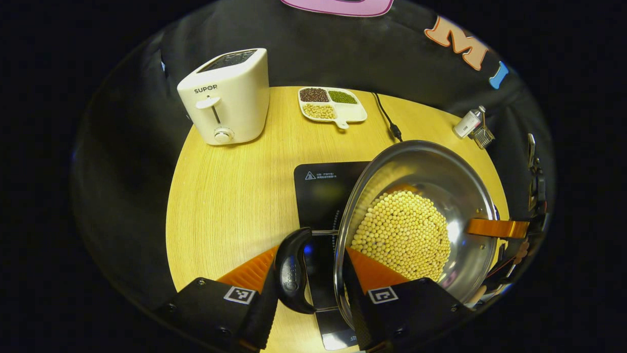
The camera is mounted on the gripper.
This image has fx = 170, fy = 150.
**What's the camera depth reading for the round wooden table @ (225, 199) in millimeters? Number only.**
228

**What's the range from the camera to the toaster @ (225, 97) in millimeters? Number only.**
175

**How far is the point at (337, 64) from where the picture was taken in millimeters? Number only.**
324

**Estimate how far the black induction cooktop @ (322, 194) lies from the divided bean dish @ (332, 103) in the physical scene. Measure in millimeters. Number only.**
273

